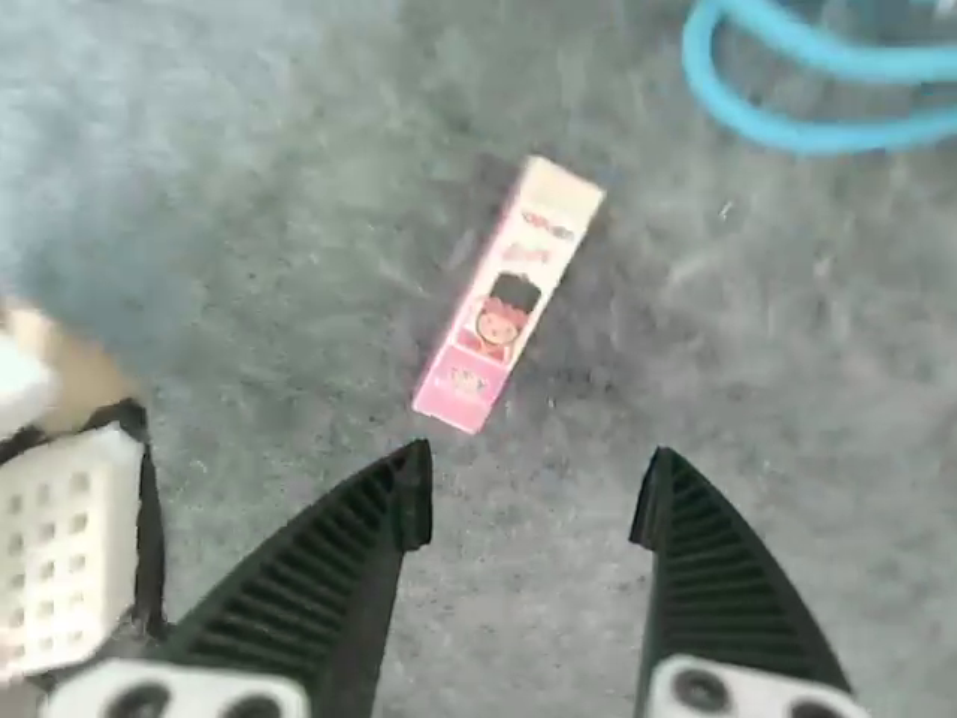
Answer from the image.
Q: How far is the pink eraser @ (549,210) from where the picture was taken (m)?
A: 0.134 m
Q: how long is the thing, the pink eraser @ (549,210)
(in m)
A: 0.059 m
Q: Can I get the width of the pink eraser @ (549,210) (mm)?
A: 16 mm
